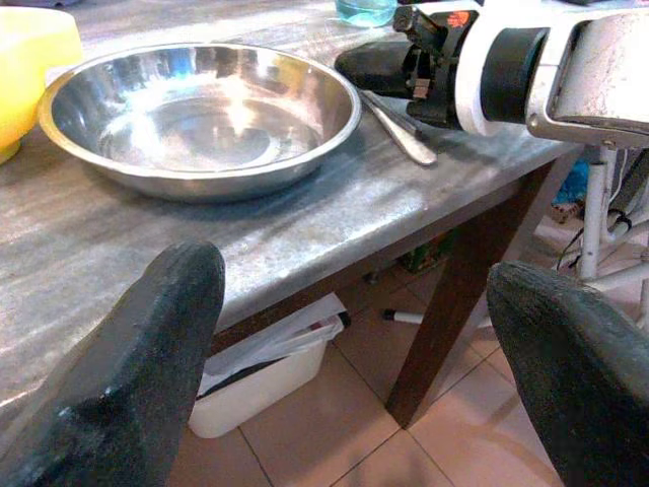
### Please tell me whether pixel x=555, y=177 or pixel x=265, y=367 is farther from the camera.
pixel x=265, y=367

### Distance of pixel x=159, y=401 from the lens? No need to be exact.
~7 centimetres

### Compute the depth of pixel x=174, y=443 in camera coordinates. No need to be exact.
~8 centimetres

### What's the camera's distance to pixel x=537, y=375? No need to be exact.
~8 centimetres

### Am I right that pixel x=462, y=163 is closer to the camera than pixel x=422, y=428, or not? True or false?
true

